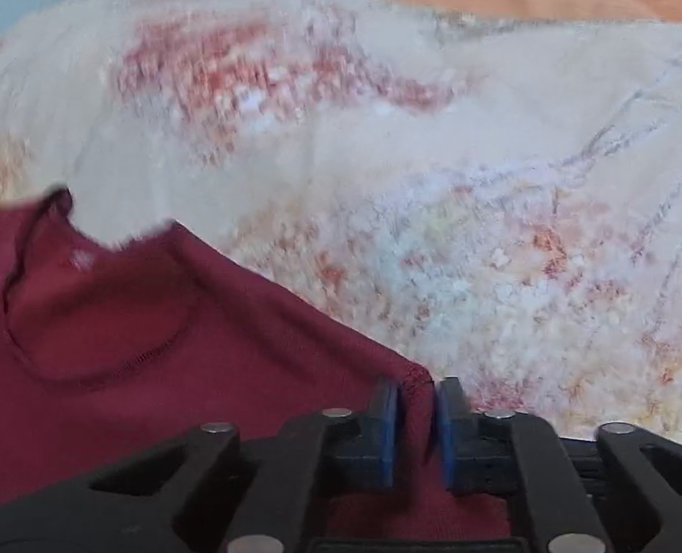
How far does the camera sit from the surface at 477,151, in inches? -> 8.3 in
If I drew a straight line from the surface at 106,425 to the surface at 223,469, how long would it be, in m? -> 0.148 m
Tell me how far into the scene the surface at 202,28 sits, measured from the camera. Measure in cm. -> 34.2 cm
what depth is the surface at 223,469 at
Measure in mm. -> 82 mm
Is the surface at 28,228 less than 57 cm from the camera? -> yep
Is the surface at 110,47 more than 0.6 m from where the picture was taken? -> nope
